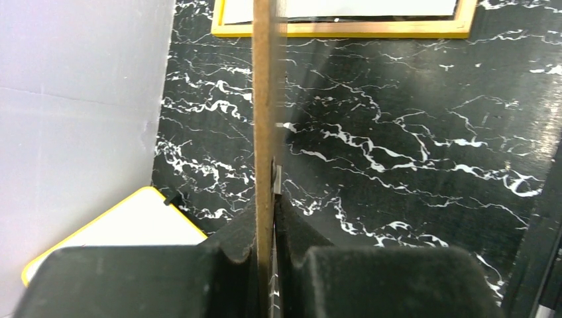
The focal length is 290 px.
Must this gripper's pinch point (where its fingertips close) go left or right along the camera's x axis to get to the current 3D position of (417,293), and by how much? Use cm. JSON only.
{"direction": "right", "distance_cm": 1.7}

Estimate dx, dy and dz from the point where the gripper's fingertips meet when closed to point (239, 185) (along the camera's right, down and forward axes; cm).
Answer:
(-6.9, 2.8, 41.3)

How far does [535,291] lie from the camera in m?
0.337

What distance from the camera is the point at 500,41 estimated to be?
344mm

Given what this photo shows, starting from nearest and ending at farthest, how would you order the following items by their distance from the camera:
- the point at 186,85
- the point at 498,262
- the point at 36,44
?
the point at 498,262
the point at 36,44
the point at 186,85

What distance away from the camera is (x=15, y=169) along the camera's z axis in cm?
48.8

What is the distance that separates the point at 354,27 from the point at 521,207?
32.0 centimetres

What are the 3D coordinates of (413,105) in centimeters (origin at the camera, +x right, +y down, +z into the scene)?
(19.2, -7.9, 39.6)

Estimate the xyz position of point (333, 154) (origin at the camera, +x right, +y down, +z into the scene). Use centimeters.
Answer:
(9.3, -1.1, 46.1)

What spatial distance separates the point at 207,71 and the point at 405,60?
15.11 inches

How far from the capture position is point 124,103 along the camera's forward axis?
61.7 cm

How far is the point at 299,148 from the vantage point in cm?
49.2

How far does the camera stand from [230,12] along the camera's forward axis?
0.552 m

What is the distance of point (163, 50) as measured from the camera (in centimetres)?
65.7

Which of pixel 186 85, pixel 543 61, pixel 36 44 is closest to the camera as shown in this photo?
pixel 543 61

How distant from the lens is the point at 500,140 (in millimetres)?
347

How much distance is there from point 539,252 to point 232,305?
430mm

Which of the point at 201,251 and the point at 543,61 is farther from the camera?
the point at 543,61

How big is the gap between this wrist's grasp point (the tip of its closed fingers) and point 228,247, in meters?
0.072

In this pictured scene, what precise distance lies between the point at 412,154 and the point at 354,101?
11.7 cm

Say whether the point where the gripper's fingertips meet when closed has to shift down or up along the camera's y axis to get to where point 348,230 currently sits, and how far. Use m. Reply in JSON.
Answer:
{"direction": "down", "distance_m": 0.091}

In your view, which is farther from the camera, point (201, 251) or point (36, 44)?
point (36, 44)

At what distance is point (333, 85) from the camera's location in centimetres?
45.7

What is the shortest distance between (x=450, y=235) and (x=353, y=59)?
0.936ft

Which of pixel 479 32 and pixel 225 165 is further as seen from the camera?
pixel 225 165

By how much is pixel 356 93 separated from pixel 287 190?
199mm

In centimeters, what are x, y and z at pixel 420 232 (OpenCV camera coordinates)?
(20.2, 9.9, 39.8)
